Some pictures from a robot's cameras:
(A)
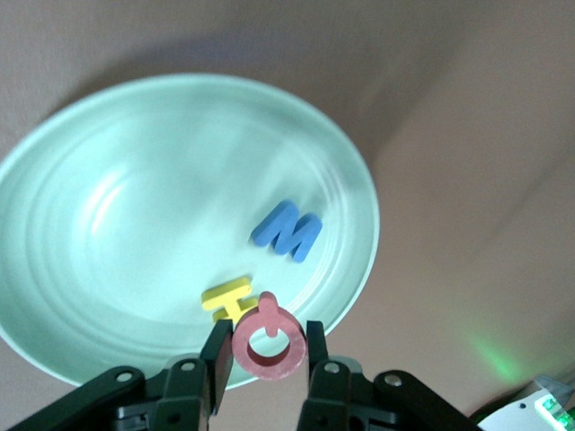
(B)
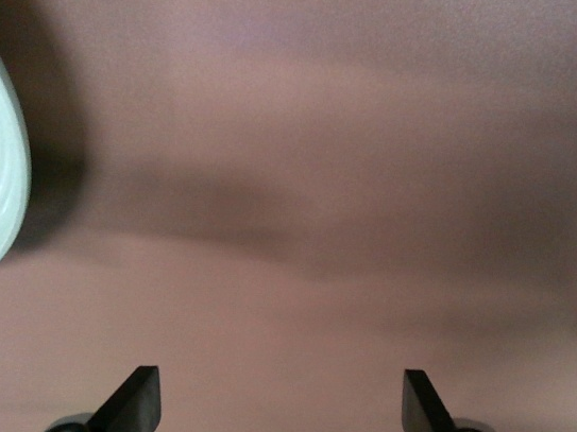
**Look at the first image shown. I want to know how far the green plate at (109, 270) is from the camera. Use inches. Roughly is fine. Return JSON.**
{"value_in": 8}

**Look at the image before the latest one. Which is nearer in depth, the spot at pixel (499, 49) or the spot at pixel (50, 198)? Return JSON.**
{"value": "spot at pixel (50, 198)"}

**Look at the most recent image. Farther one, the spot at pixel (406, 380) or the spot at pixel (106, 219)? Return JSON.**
{"value": "spot at pixel (106, 219)"}

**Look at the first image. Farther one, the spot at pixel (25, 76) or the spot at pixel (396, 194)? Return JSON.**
{"value": "spot at pixel (396, 194)"}

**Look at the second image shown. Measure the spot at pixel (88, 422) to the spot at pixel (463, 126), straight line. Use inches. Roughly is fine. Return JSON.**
{"value_in": 7}

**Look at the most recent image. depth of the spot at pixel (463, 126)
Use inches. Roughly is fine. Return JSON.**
{"value_in": 8}

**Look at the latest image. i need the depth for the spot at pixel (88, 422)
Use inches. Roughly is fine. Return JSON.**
{"value_in": 5}

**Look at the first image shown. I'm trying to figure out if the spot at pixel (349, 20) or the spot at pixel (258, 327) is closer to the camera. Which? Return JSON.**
{"value": "spot at pixel (258, 327)"}

